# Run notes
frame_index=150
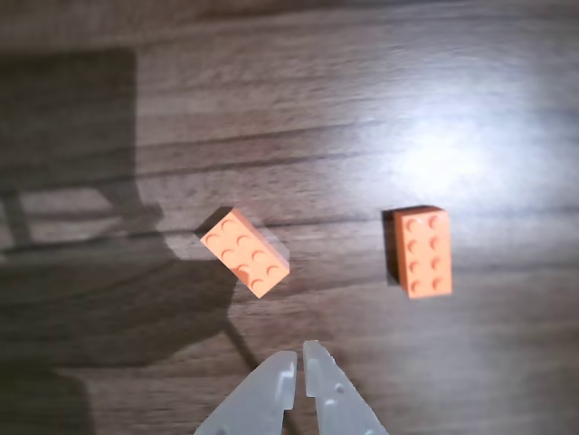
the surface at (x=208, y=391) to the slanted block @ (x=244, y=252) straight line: 3 in
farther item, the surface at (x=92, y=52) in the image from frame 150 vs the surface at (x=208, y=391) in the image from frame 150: the surface at (x=208, y=391) in the image from frame 150
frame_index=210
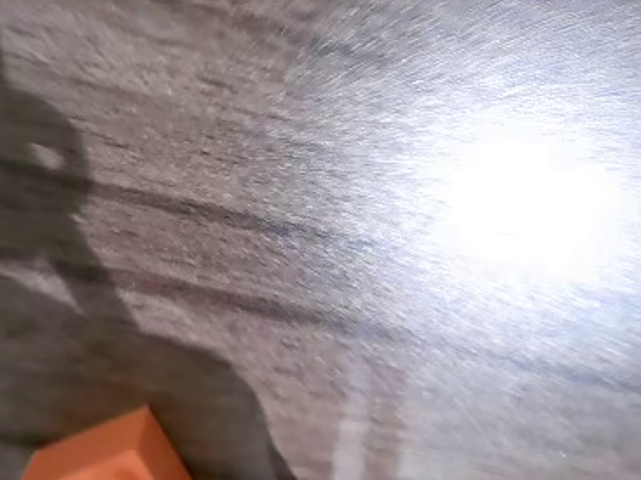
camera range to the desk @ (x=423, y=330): 3 in
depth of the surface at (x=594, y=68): 3 in
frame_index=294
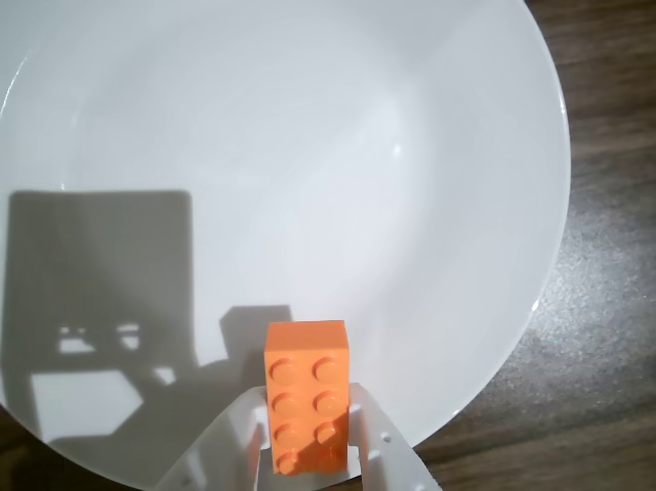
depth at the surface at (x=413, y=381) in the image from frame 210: 3 in
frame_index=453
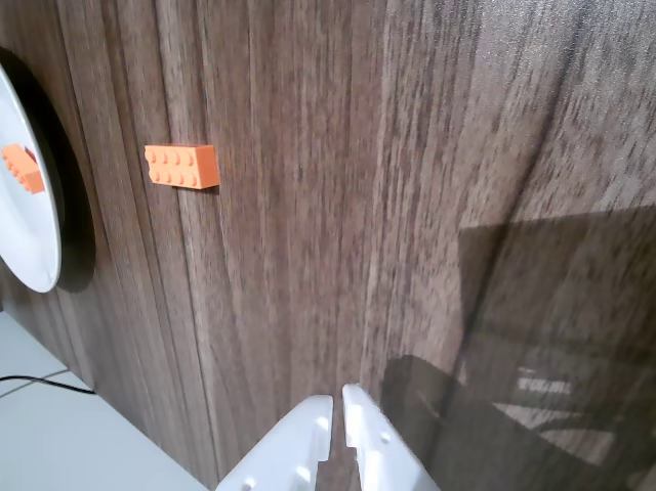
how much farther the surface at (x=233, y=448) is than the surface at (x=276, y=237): 3 in
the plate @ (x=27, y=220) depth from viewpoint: 12 in
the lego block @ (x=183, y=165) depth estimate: 6 in
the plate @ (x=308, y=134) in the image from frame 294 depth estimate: 5 in
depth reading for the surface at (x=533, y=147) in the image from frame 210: 3 in
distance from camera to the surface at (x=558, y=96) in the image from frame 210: 3 in
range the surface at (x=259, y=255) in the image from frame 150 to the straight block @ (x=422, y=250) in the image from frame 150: 2 in
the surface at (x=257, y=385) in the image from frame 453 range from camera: 8 in
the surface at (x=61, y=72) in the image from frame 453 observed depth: 8 in
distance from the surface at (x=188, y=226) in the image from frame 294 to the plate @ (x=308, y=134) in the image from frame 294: 2 in
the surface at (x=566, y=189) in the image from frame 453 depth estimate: 3 in
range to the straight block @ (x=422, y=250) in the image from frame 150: 4 in
